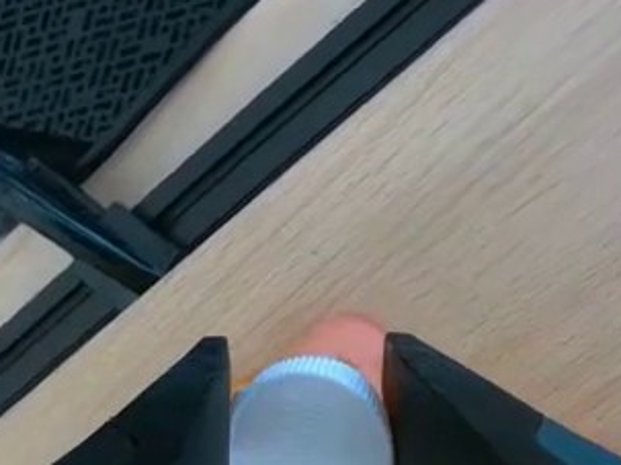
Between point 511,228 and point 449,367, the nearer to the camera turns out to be point 449,367.
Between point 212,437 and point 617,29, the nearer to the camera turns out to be point 212,437.
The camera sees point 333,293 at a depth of 16.2 cm.
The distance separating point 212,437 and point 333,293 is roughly 8.4 cm.
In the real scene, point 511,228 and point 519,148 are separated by 1.8 cm, point to point.
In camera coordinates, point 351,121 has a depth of 15.9 cm.
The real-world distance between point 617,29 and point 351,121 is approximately 5.9 cm.
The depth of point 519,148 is 15.4 cm.
